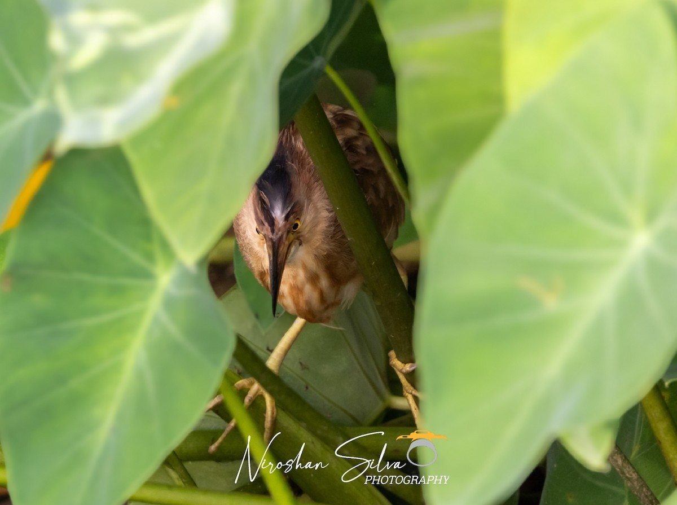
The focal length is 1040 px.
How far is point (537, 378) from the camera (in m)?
0.302
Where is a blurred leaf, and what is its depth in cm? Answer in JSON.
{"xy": [325, 358], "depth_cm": 60.3}
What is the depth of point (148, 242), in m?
0.345
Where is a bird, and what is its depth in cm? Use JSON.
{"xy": [308, 233], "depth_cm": 64.0}
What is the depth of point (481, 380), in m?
0.302
